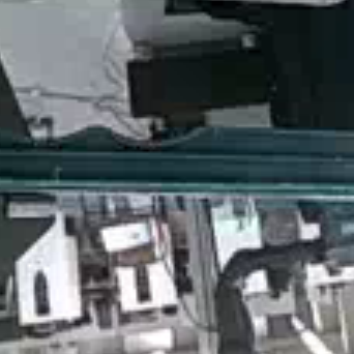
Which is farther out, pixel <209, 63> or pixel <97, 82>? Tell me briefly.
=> Checking pixel <209, 63> against pixel <97, 82>, the farther from the camera turns out to be pixel <97, 82>.
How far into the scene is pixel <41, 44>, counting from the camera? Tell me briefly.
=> The z-distance from the camera to pixel <41, 44> is 2.83 m.
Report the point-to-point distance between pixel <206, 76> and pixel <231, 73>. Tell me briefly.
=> Pixel <231, 73> lies at a distance from pixel <206, 76> of about 0.10 m.
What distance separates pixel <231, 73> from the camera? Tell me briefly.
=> Pixel <231, 73> lies at roughly 2.72 m from the camera.
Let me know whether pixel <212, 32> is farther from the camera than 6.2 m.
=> no
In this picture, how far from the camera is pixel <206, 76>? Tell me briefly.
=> Relative to the camera, pixel <206, 76> sits at a depth of 2.72 m.
